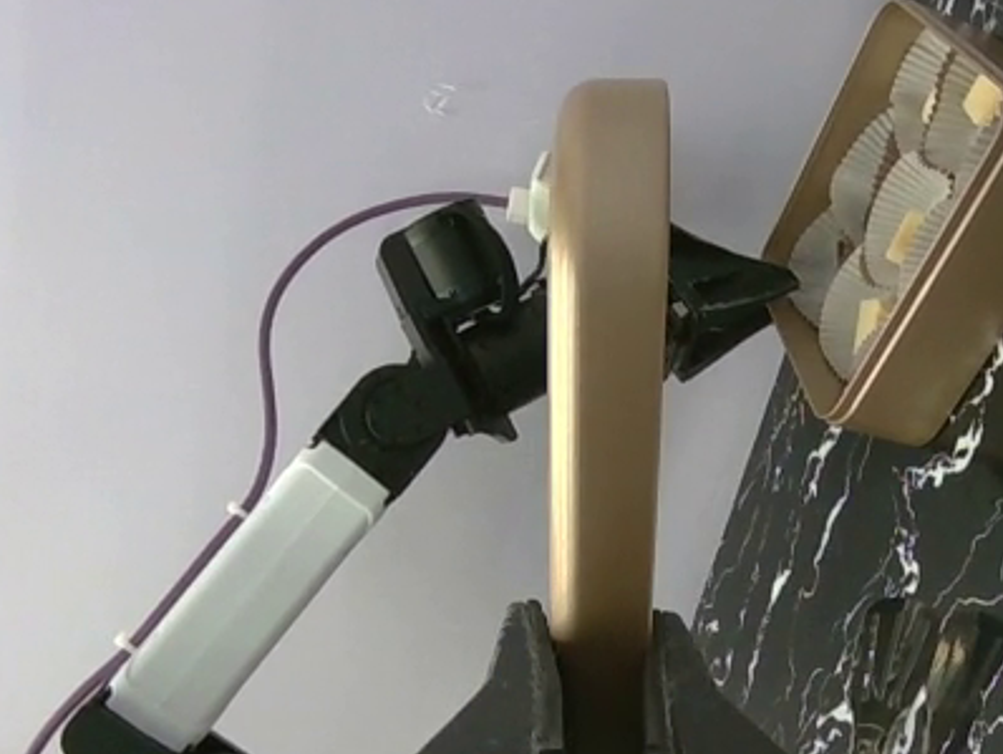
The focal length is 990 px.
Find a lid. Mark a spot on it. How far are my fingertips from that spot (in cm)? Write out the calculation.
Where the fingertips would meet: at (610, 629), depth ≈ 14.9 cm
Lid: at (608, 339), depth ≈ 10.8 cm
Ahead = object depth − fingertip depth = 10.8 − 14.9 = -4.1 cm
Right of the fingertips ≈ 0.0 cm
Down from the fingertips ≈ -3.7 cm
Distance = √(ahead² + right² + down²) = √((-4.1)² + 0.0² + (-3.7)²) = 5.5 cm
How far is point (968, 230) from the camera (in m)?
0.441
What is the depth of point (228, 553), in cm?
52.8
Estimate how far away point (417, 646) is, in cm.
81.8
